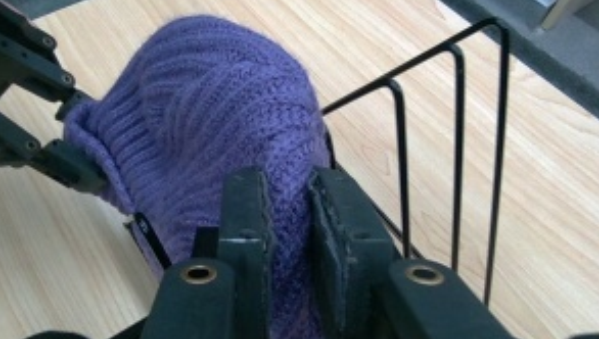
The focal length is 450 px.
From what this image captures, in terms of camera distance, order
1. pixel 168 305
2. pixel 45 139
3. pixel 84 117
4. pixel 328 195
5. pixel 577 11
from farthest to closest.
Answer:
pixel 577 11, pixel 45 139, pixel 84 117, pixel 328 195, pixel 168 305

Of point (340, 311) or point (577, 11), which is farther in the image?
point (577, 11)

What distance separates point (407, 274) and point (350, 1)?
1.398 feet

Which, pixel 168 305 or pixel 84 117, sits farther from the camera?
pixel 84 117

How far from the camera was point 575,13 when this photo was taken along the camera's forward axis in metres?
1.439

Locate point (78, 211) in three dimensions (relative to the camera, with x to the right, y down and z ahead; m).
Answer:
(-0.160, 0.030, 0.305)

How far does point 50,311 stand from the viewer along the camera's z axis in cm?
26.6

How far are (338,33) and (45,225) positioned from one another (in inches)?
11.94

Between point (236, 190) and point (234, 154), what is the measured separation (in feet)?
0.118

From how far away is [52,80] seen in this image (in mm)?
221

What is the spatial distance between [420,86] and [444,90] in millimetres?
21

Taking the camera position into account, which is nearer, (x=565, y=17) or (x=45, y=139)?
(x=45, y=139)

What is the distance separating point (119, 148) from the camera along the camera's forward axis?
195mm

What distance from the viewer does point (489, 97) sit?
406mm

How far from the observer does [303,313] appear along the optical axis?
97mm

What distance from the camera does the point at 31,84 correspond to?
223 millimetres

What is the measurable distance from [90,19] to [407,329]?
0.439m

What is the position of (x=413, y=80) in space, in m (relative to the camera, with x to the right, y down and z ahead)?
(0.099, -0.078, 0.405)

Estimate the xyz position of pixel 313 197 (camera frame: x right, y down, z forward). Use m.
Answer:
(0.003, 0.006, 0.102)

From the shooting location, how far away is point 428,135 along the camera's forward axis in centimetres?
37.5

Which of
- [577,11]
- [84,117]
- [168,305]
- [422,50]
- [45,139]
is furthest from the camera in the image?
[577,11]

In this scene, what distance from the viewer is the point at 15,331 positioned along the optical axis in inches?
10.10

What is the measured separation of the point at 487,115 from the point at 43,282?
36.7cm
